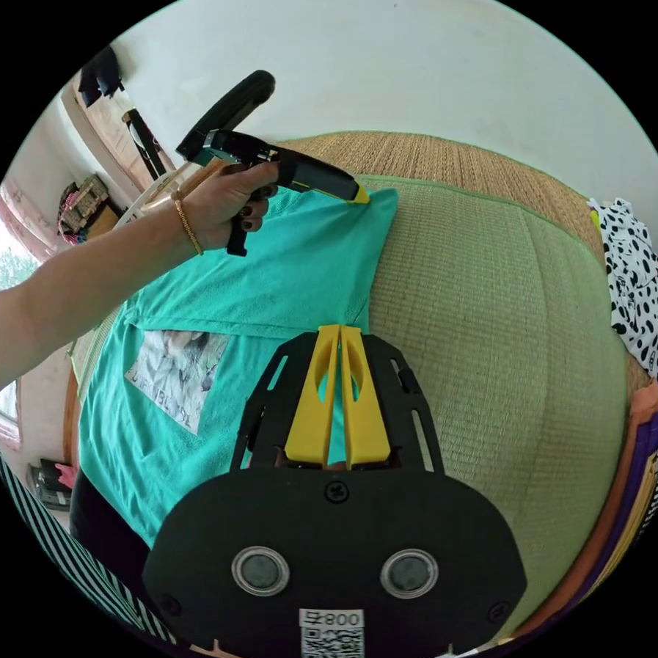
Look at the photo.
Operator: How far does the spot at [161, 298] lie from the point of view of this shot? Tell me briefly.
Robot: 34.9 cm, roughly.
Operator: how far is the spot at [236, 364] from the spot at [161, 298] in real life
Tell me briefly.
Robot: Best guess: 28.1 cm.
Operator: How far from the camera would you say the spot at [288, 379] is? Tell me briefly.
Robot: About 8.3 cm.
Operator: Which lies at a shorter distance from the camera: the spot at [249, 220] or the spot at [236, 364]? Tell me briefly.
Robot: It's the spot at [249, 220].
